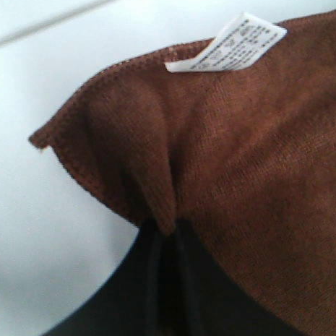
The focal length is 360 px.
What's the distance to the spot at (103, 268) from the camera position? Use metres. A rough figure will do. 0.18 m
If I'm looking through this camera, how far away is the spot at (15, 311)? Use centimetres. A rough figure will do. 17 cm
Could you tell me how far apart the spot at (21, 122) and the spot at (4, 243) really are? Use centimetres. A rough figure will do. 6 cm
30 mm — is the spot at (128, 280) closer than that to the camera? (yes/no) no
